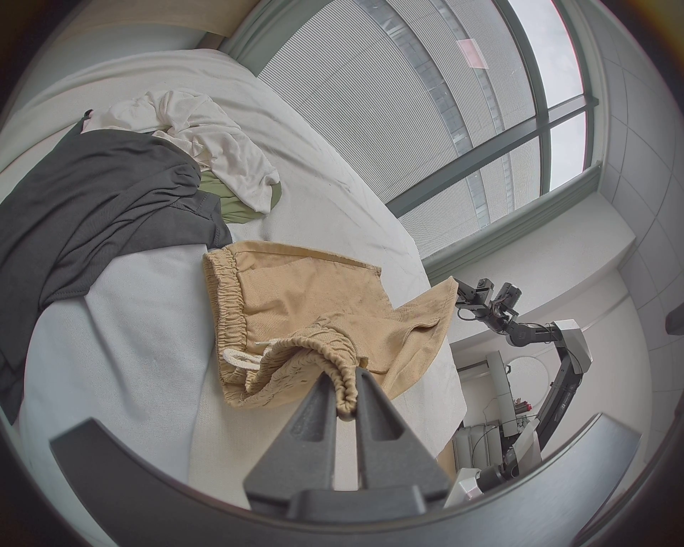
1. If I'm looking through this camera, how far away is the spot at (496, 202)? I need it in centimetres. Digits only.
133.9
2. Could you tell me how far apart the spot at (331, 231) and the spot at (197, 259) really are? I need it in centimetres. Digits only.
33.9
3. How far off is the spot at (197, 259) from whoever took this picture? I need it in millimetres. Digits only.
163
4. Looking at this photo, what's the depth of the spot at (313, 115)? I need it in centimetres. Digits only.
89.7
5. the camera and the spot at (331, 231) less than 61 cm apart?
yes
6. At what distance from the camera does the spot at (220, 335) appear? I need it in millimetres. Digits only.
148
